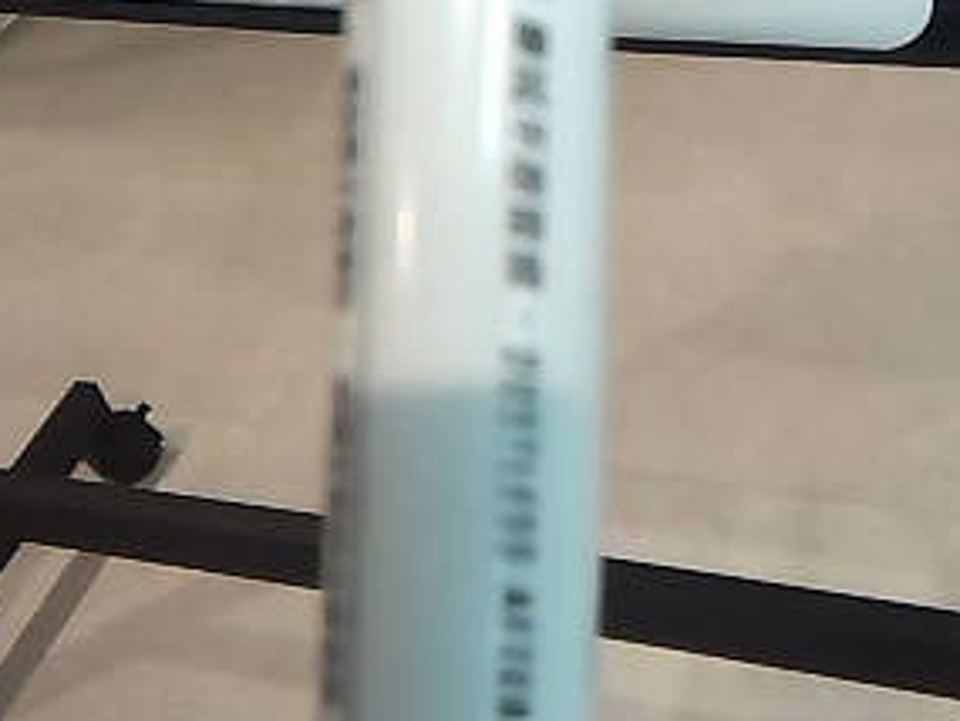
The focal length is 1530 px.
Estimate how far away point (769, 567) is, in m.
1.119
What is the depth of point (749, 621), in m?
0.705
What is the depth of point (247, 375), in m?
1.376
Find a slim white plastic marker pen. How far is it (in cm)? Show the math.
Pixel: (459, 655)
Endpoints: (346, 180), (606, 191)
Apparent size = sqrt((606 - 346)^2 + (191 - 180)^2) = 260 px
Real size ≈ 1.4 cm
Depth = focal length * real size / apparent size = 1530 * 1.4 / 260 = 8.2 cm
